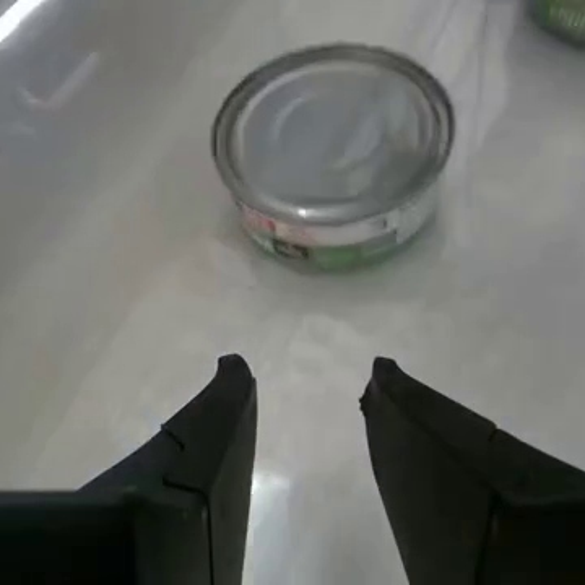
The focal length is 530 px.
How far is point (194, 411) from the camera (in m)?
0.081
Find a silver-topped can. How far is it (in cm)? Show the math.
Location: (335, 127)
Endpoints: (235, 199), (449, 104)
Size in the image = √((449 − 235)² + (199 − 104)²) = 234 px
True size ≈ 8.5 cm
Depth = focal length × true size / size in the image = 530 × 8.5 / 234 = 19.3 cm
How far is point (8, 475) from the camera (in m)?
0.179
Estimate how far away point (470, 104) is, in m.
0.227
